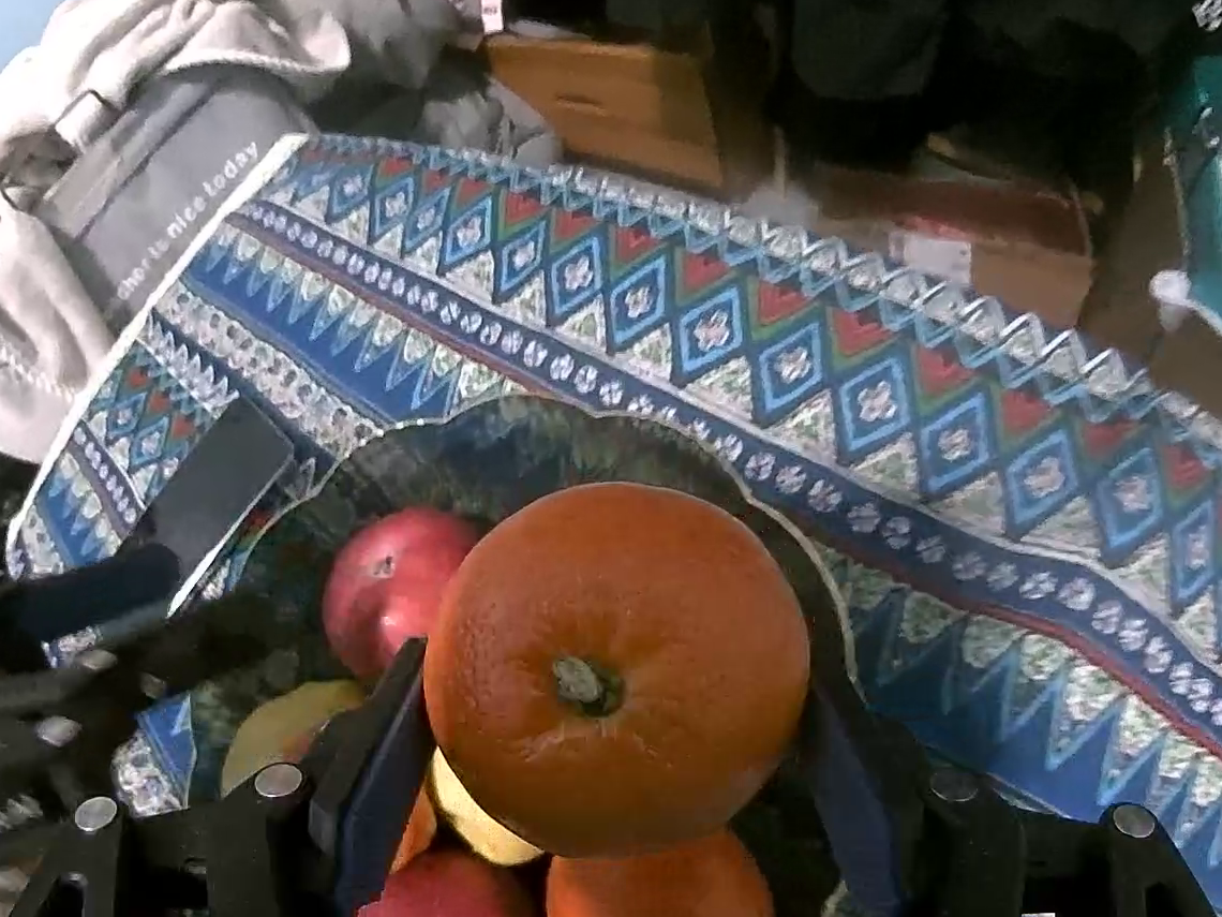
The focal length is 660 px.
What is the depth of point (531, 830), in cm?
8.8
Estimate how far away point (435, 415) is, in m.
0.299
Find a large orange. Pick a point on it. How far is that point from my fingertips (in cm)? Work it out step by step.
Where the fingertips would meet: pixel (621, 669), depth ≈ 12.9 cm
Large orange: pixel (616, 671), depth ≈ 8.3 cm
Forward = object depth - fingertip depth = 8.3 - 12.9 = -4.6 cm
Right of the fingertips ≈ -0.1 cm
Down from the fingertips ≈ -1.3 cm
Distance = sqrt(forward^2 + right^2 + down^2) = sqrt((-4.6)^2 + (-0.1)^2 + (-1.3)^2) = 4.8 cm
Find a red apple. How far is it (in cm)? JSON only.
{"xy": [389, 574], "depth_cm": 20.2}
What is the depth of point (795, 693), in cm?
9.2
